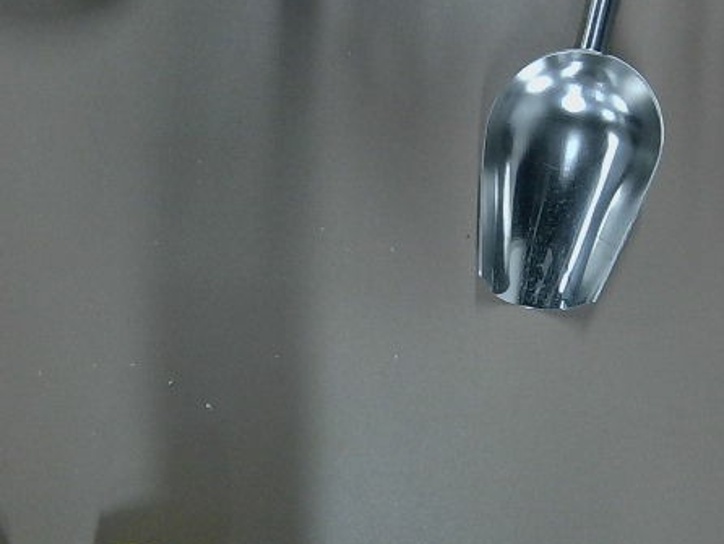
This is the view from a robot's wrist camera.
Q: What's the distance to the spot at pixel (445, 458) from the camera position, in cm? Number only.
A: 44.5
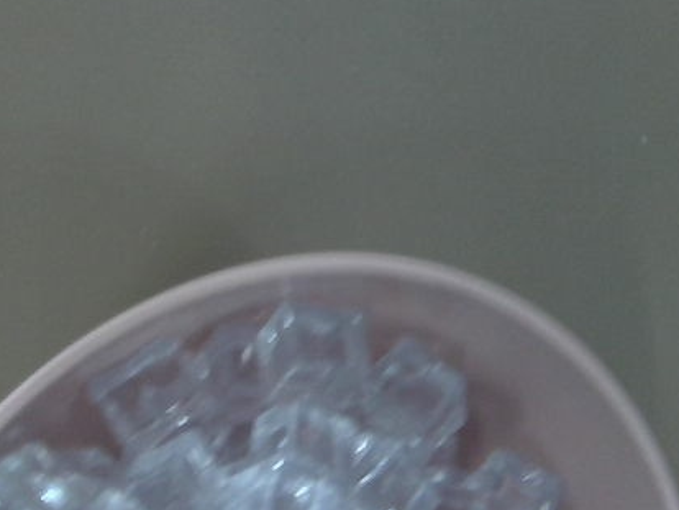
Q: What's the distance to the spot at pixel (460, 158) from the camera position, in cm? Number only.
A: 33.4
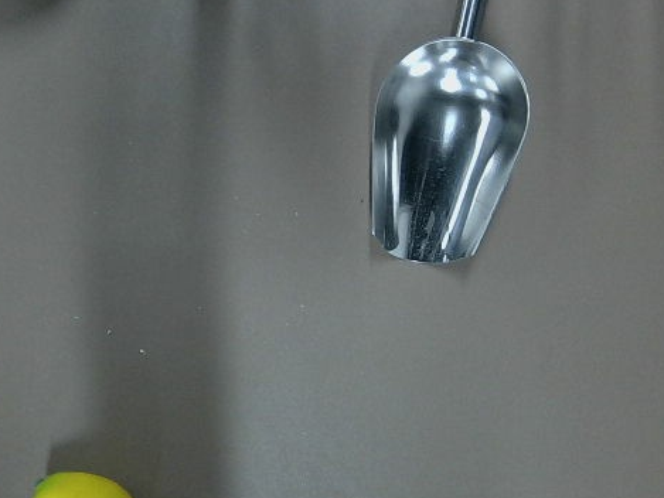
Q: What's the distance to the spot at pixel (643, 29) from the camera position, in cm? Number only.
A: 45.8
